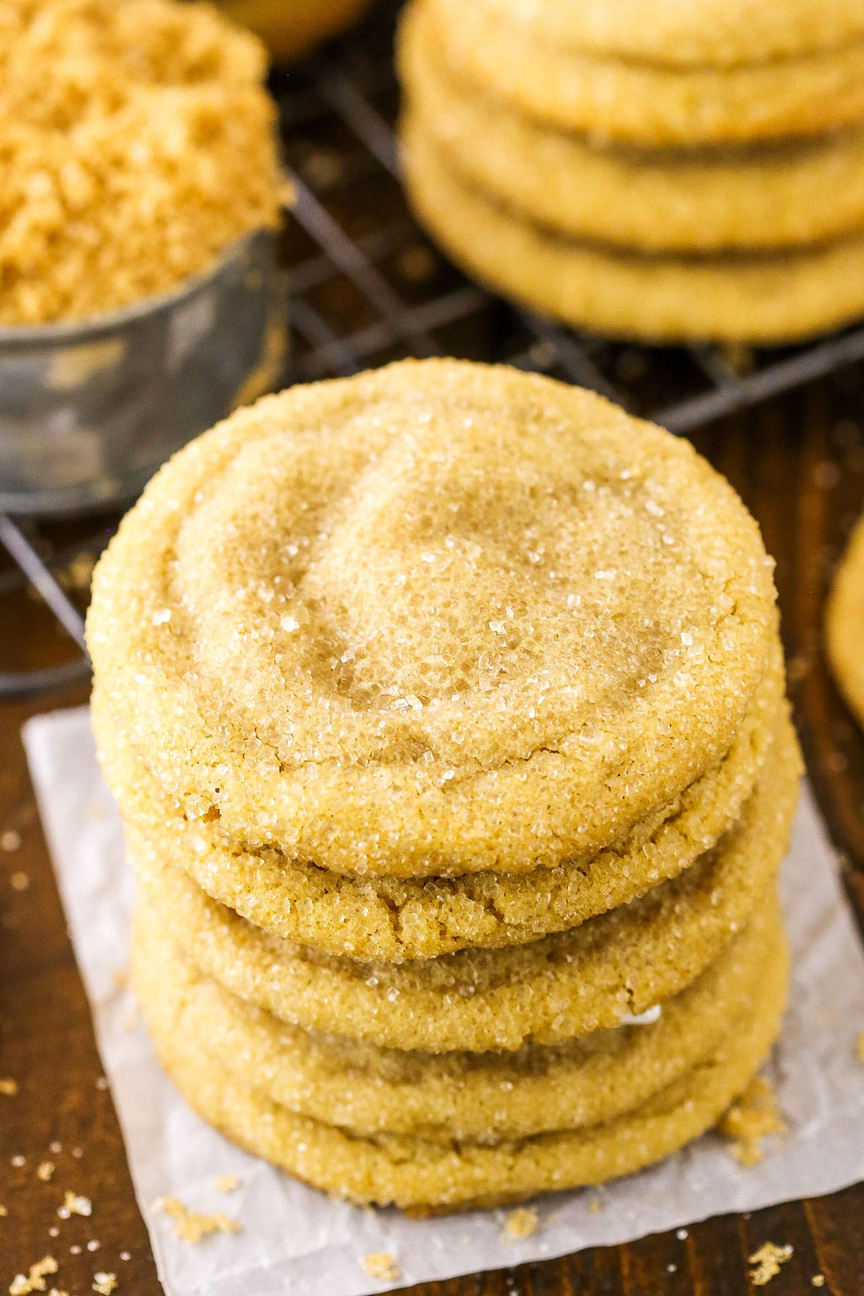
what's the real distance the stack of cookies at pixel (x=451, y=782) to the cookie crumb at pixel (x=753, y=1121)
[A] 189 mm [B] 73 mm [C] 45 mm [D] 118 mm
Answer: B
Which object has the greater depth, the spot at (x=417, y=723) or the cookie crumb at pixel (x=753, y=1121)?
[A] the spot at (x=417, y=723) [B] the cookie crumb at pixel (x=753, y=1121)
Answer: B
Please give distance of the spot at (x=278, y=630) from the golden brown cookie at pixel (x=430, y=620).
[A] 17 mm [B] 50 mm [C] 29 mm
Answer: A
